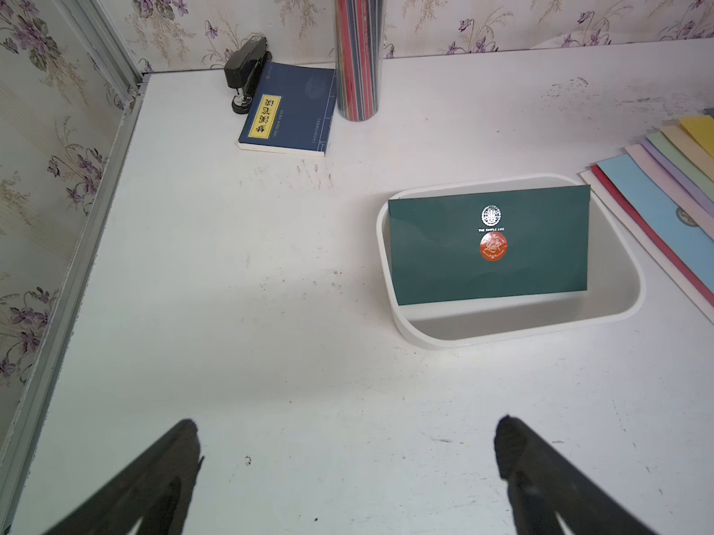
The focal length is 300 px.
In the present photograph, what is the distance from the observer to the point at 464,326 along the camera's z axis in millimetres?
326

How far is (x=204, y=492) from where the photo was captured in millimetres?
265

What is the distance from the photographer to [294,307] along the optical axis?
337 millimetres

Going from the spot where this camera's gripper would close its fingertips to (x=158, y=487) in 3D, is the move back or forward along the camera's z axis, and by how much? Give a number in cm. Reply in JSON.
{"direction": "back", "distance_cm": 2.1}

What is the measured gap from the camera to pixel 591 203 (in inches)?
12.53

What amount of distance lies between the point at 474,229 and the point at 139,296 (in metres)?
0.376

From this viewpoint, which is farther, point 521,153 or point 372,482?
point 521,153

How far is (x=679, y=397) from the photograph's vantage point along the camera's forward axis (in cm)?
30.0

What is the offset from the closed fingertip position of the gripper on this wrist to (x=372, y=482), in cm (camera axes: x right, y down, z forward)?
(1.5, 12.9, 17.3)

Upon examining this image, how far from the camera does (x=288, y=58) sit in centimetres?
54.6

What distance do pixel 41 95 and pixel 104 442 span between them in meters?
0.420

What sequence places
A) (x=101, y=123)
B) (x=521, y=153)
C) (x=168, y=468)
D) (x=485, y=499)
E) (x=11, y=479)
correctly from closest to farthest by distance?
(x=168, y=468), (x=485, y=499), (x=11, y=479), (x=521, y=153), (x=101, y=123)

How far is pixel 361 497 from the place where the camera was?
10.41 inches

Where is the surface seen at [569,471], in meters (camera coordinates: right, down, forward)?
(0.050, 0.045, 0.071)

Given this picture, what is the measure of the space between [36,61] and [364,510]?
629 millimetres

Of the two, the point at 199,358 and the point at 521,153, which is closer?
the point at 199,358

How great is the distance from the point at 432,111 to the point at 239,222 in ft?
1.111

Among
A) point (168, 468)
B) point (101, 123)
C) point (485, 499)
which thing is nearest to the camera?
point (168, 468)

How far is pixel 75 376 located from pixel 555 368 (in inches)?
19.42

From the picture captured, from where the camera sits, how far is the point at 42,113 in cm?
38.7

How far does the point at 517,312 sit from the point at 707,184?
13.86 inches

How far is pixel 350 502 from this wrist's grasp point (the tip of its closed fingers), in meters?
0.219

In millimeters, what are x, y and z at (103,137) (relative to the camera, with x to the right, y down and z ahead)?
(-412, -198, 482)

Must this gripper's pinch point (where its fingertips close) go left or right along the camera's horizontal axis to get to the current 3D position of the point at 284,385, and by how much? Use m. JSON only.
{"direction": "left", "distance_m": 0.072}

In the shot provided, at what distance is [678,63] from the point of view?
1.774 feet

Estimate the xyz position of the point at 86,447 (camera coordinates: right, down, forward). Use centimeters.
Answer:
(-25.3, 15.8, 27.9)
